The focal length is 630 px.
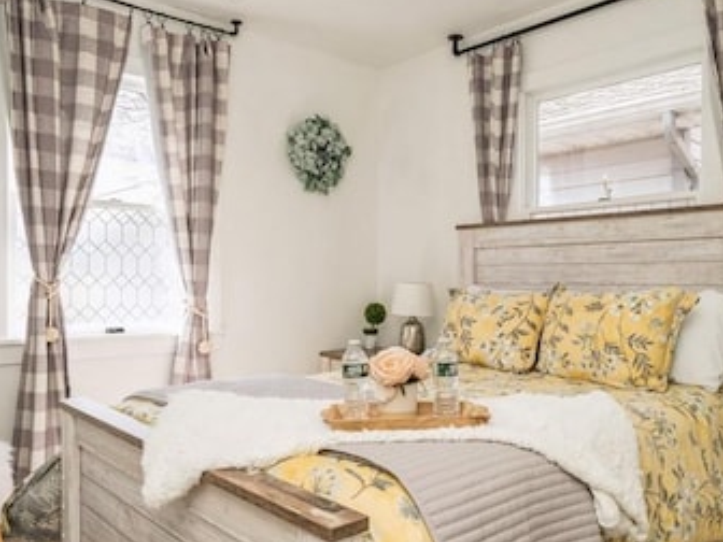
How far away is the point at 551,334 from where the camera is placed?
2.68 meters

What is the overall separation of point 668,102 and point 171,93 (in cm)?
252

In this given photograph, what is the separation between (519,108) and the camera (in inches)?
141

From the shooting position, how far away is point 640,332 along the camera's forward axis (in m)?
2.37

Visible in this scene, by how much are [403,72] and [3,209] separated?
8.29ft

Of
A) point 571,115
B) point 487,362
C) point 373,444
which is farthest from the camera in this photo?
point 571,115

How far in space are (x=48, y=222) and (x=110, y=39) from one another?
0.95 metres

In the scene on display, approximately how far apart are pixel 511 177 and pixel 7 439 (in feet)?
9.43

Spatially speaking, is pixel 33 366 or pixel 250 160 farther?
pixel 250 160

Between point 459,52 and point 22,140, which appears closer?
point 22,140

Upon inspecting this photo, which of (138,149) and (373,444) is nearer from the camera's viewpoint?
(373,444)

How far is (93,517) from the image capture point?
2077mm

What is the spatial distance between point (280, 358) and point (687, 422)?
8.07 ft

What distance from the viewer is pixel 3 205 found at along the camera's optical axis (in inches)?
119

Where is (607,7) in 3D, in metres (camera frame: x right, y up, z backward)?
(1.25, 1.32, -3.18)

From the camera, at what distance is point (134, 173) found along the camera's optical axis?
3.45m

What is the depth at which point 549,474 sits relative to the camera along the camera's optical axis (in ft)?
4.76

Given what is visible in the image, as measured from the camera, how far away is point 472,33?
3778mm

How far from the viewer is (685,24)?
290cm

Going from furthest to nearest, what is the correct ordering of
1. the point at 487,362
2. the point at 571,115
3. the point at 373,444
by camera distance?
1. the point at 571,115
2. the point at 487,362
3. the point at 373,444

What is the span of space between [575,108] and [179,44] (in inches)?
84.4

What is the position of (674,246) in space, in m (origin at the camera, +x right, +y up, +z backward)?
(1.38, 0.11, -2.73)

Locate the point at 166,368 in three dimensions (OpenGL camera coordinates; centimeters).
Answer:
(-105, -54, -348)
